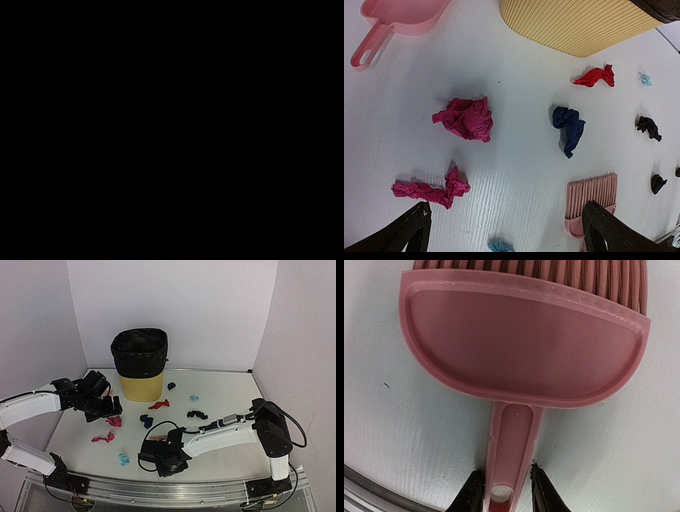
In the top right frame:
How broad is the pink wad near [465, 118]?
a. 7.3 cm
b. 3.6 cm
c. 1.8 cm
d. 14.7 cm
a.
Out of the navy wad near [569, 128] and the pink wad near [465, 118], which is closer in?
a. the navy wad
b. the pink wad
b.
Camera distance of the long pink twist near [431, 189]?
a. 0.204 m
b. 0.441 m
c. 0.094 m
a.
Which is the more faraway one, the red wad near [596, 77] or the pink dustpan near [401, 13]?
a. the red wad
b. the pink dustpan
a.
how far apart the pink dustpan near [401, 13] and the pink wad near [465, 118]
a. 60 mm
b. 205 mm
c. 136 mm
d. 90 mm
b.
